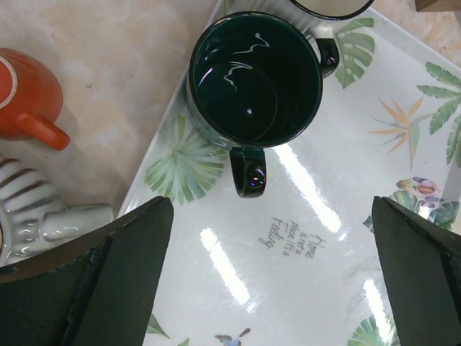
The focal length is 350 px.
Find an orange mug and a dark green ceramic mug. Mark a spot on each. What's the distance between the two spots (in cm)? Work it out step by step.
Orange mug: pixel (2, 89), depth ≈ 21.4 cm
Dark green ceramic mug: pixel (254, 86), depth ≈ 30.5 cm
Offset in the image plane ≈ 15.2 cm
Depth offset = 30.5 − 21.4 = 9.1 cm
Straight-line distance = √(offset in the image plane² + depth offset²) = √(15.2² + 9.1²) = 17.7 cm
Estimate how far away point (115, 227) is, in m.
0.106
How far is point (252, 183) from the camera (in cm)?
23.9
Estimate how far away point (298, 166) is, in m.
0.327
